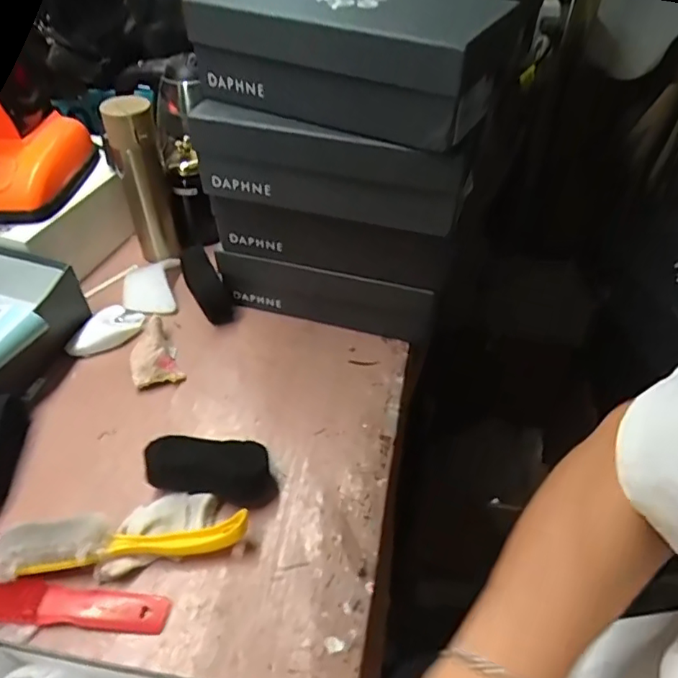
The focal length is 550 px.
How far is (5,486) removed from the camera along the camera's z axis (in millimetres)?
575

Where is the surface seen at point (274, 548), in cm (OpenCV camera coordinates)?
(-6.3, 20.6, 53.9)

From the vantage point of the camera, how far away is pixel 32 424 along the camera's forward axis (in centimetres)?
64.1

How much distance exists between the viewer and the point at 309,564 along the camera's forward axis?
0.525 metres

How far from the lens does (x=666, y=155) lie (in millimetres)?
834

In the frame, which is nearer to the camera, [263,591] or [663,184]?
[263,591]

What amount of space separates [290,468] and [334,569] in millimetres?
121

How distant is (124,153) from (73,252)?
190mm

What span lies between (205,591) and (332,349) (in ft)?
1.081

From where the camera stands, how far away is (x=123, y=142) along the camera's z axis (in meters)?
0.717

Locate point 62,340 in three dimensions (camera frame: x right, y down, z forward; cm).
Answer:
(-35.5, 0.2, 70.6)

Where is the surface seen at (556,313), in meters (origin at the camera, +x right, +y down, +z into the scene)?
(0.379, -0.045, 0.959)

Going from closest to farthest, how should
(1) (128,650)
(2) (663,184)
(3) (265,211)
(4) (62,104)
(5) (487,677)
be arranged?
(5) (487,677) → (1) (128,650) → (3) (265,211) → (2) (663,184) → (4) (62,104)

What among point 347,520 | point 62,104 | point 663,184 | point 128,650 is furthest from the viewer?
point 62,104

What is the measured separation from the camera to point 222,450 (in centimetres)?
58.2

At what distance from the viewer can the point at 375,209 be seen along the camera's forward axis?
1.906 feet

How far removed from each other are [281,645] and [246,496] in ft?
0.477

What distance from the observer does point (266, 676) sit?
18.13 inches

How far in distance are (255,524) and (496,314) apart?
645 mm

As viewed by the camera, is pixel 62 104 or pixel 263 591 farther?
pixel 62 104

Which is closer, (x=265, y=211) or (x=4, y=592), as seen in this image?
(x=4, y=592)

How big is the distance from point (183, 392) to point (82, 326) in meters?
0.174

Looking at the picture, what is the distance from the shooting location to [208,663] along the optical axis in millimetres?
476
